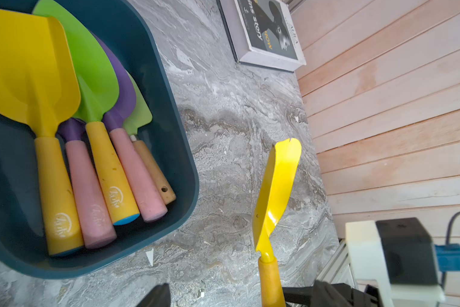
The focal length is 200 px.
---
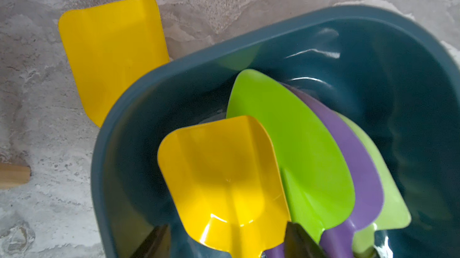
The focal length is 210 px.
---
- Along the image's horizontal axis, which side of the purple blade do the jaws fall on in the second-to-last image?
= right
